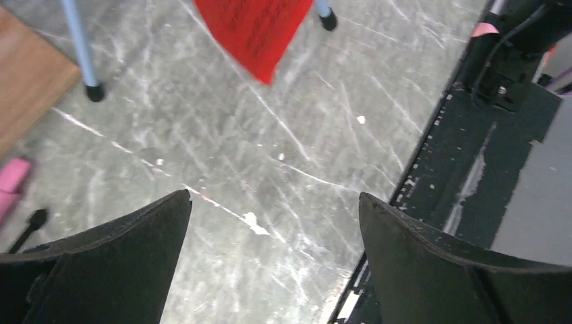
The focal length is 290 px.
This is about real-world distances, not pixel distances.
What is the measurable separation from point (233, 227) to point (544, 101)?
407 millimetres

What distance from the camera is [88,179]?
33.6cm

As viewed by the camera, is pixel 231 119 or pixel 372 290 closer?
pixel 372 290

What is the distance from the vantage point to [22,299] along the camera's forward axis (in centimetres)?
5.6

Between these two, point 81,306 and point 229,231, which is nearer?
point 81,306

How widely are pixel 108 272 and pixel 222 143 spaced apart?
0.272m

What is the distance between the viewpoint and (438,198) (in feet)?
1.100

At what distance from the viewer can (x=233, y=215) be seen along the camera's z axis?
1.087 ft

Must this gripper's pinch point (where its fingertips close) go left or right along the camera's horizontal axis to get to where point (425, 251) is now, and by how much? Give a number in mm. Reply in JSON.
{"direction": "right", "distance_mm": 44}

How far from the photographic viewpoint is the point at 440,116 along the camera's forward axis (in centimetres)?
35.3

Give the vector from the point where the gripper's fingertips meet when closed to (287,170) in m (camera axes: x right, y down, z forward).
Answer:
(0.009, -0.010, 0.191)

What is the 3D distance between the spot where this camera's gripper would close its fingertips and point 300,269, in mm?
200

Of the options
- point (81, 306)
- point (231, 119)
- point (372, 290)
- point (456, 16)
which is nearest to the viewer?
point (81, 306)

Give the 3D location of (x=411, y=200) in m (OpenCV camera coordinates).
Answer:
(0.146, 0.042, 0.335)

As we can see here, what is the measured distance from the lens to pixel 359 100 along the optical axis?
14.04 inches

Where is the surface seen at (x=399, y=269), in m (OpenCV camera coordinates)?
(0.038, 0.035, 0.096)

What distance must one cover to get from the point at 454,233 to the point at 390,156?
112mm

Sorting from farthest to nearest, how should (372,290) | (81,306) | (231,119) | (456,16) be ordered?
(456,16), (231,119), (372,290), (81,306)

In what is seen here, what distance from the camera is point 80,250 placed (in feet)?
0.240

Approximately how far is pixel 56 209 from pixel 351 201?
0.338m

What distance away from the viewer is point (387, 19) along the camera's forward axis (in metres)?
0.377

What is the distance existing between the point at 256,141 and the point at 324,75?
0.388ft

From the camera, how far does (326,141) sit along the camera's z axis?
34.7 centimetres

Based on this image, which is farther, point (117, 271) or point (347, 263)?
point (347, 263)

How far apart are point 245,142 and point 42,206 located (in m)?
0.243

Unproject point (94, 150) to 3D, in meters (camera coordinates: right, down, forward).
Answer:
(-0.226, -0.015, 0.342)

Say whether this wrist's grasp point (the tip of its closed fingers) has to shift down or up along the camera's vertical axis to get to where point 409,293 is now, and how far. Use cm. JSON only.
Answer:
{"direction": "down", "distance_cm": 2.2}
